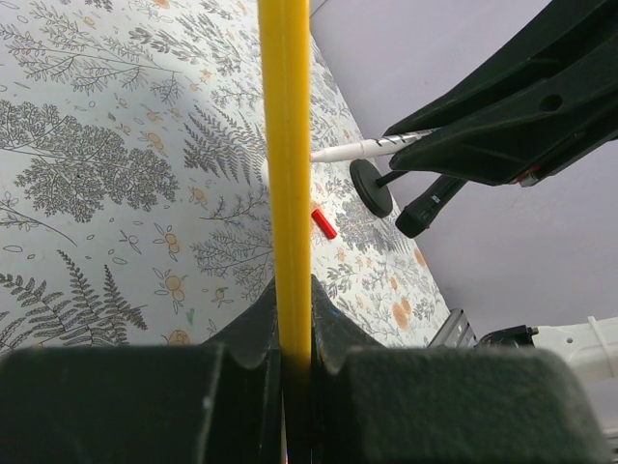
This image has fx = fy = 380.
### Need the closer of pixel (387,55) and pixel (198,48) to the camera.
Pixel (198,48).

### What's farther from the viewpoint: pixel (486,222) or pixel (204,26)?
Pixel (486,222).

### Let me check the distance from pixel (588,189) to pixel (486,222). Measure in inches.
6.7 in.

